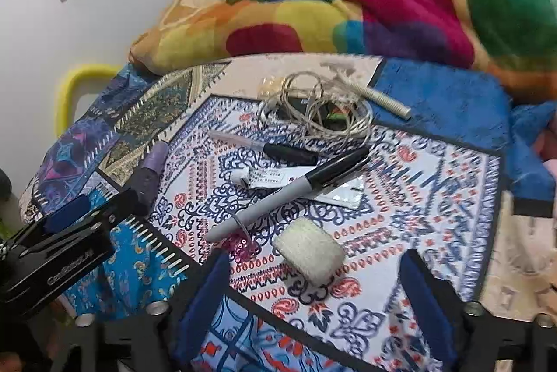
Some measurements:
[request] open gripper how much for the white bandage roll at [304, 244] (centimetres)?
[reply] Approximately 3.4 centimetres.
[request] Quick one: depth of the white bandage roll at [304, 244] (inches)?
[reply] It's roughly 5.4 inches from the lens.
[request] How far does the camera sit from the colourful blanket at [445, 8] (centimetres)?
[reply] 26.9 centimetres from the camera.
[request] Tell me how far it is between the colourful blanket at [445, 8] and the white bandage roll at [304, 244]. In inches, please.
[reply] The distance is about 13.6 inches.
